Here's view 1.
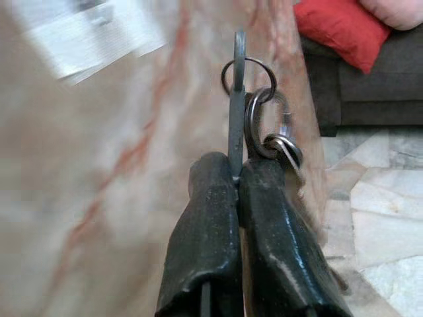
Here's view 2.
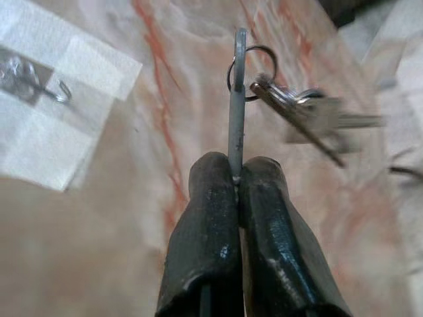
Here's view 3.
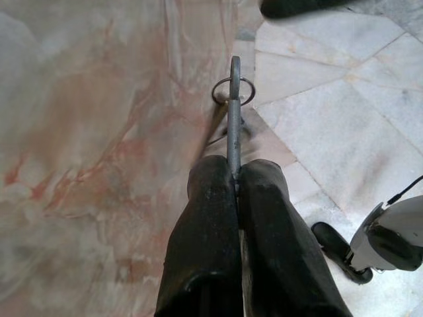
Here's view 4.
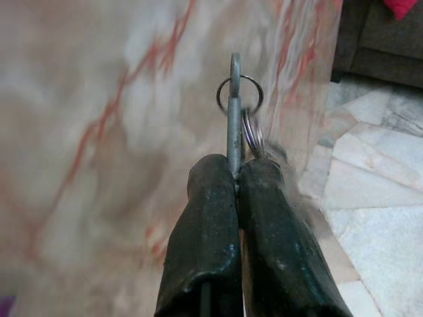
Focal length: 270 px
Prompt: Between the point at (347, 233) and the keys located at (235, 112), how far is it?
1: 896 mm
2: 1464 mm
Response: 1

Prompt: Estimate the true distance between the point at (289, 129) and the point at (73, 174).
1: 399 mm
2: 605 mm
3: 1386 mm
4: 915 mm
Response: 1

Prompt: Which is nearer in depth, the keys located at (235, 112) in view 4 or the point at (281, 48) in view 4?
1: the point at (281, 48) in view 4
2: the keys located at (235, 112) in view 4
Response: 2

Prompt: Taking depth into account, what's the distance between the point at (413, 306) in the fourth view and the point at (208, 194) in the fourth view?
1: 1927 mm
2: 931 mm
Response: 2

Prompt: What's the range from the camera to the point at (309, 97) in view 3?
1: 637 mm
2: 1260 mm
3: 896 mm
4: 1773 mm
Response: 3

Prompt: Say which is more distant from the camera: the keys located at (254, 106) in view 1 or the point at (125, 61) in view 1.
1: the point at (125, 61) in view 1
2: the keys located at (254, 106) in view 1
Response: 1

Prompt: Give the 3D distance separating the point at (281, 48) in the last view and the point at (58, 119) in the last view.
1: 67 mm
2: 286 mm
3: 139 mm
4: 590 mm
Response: 2

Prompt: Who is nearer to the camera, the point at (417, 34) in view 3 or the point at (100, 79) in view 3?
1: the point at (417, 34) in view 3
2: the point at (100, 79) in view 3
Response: 2

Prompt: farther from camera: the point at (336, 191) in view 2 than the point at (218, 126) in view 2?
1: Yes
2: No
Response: 1

